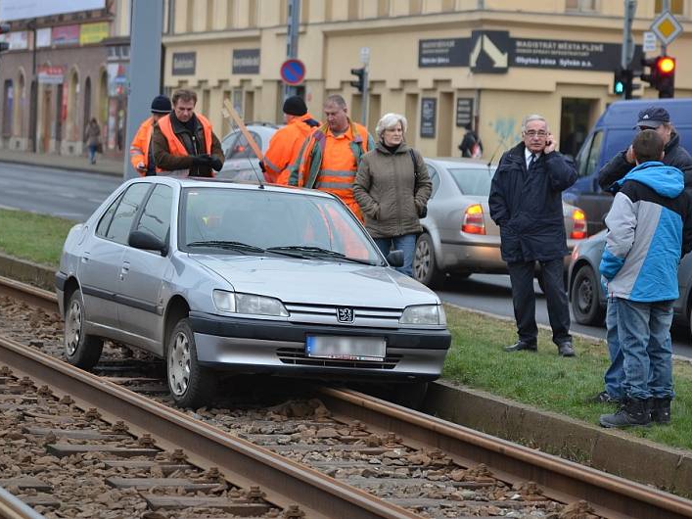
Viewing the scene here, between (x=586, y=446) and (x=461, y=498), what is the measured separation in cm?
131

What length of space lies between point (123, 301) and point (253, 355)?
1.57 meters

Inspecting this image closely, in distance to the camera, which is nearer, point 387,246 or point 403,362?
point 403,362

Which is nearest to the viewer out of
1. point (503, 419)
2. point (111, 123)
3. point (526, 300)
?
point (503, 419)

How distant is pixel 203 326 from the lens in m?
10.2

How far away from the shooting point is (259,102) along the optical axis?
6082 cm

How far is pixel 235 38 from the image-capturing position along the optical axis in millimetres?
62883

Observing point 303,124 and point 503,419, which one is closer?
point 503,419

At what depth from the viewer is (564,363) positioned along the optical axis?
467 inches

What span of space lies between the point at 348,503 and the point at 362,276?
143 inches

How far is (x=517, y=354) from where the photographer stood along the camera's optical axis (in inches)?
485

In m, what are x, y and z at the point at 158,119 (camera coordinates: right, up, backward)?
(-1.71, 1.27, -16.16)

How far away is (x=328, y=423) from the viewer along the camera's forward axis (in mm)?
10227

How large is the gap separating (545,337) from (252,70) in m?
47.7

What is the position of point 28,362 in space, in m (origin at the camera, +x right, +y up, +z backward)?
(-2.09, -0.68, -11.72)

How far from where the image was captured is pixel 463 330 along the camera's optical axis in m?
14.2

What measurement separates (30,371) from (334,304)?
8.10 feet

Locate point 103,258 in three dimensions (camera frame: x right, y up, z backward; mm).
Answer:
(-1634, 10, -11941)

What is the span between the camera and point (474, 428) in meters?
10.5

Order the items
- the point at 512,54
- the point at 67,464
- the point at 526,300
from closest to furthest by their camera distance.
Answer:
the point at 67,464 → the point at 526,300 → the point at 512,54

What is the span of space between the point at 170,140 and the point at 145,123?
1.61 m

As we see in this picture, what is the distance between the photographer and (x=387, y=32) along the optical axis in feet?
171
